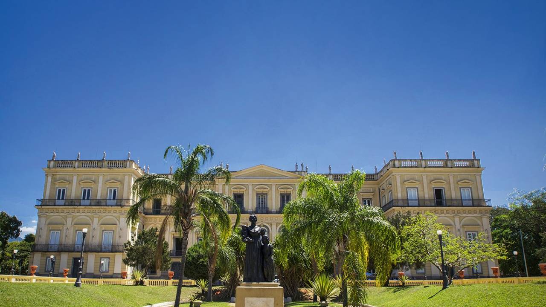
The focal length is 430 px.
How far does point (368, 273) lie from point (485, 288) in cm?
1995

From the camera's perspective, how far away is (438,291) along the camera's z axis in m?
18.1

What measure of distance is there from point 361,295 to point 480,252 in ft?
41.5

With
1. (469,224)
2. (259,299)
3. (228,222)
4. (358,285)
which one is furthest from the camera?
(469,224)

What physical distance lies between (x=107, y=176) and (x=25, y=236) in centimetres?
1765

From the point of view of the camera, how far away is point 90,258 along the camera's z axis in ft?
118

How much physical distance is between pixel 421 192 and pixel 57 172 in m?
32.0

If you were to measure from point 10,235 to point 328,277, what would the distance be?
3764 cm

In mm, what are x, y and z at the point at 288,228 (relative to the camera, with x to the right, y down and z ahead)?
(621, 2921, 16703)

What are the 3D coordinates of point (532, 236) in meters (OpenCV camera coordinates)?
(22.78, 7.33, 37.84)

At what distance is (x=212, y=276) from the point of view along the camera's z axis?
2281 cm

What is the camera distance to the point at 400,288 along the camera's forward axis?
22.9 m

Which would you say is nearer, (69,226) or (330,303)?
(330,303)

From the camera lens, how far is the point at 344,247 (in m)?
15.9

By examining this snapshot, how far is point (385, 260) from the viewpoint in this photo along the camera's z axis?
1530cm

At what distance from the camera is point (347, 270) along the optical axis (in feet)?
45.8

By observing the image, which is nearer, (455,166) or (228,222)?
(228,222)

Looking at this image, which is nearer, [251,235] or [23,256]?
[251,235]

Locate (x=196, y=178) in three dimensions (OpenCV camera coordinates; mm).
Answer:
(-3136, 1010, 17734)

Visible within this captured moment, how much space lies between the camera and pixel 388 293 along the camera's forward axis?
72.5 feet

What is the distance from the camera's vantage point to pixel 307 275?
899 inches

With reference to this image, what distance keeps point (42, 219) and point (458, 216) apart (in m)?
35.4

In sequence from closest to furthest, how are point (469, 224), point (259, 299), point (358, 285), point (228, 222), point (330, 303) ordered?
point (259, 299), point (358, 285), point (228, 222), point (330, 303), point (469, 224)
